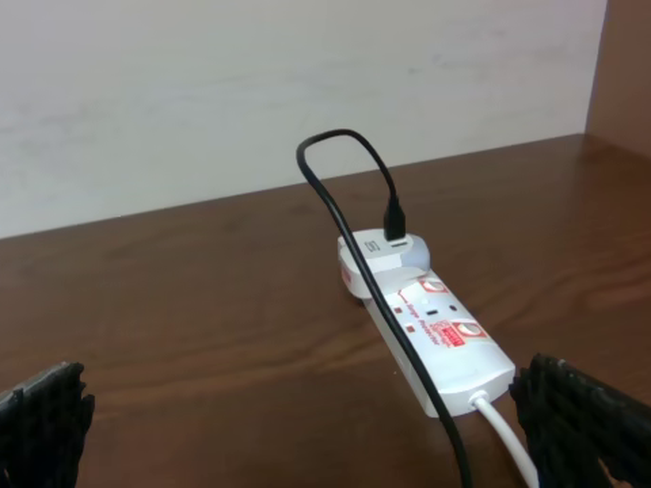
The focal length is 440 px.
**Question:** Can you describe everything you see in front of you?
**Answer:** A white power strip with red markings lies on a brown wooden surface, with a white adapter plugged into it. A black cable is plugged into the adapter and loops back towards me, next to the strip's own white cord. Behind it is a pale wall, and the dark fingers of my gripper show at both sides.

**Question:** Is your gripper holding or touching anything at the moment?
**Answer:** No, my gripper is open and isn't holding anything.

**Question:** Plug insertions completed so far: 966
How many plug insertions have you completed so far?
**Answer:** 966 plug insertions

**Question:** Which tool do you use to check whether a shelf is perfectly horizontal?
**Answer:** A spirit level

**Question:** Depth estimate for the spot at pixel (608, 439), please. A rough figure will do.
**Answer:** around 3 inches

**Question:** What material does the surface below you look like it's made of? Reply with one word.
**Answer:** Wood

